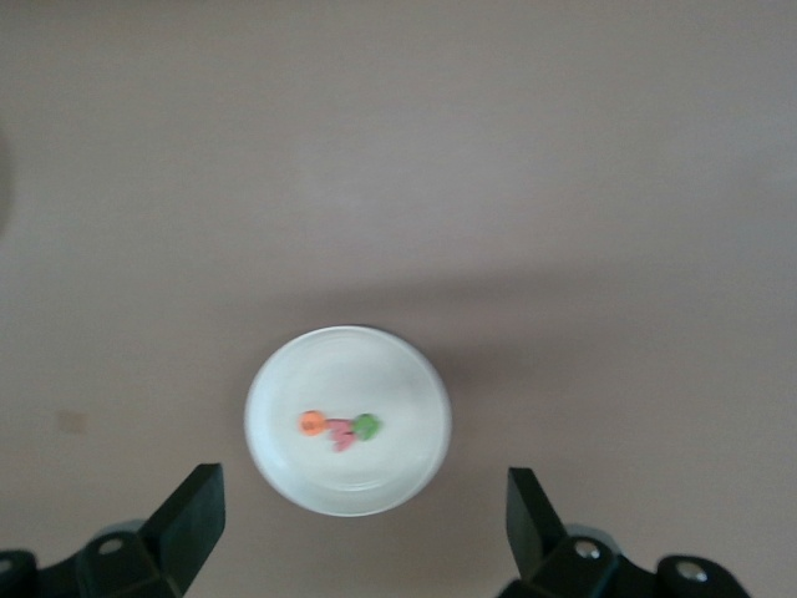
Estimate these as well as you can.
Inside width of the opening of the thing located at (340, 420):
18.8 centimetres
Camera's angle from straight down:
8°
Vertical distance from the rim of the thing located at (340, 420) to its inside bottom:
1.9 centimetres
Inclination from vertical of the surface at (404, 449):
74°
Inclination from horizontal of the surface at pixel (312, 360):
7°
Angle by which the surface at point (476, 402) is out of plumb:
90°
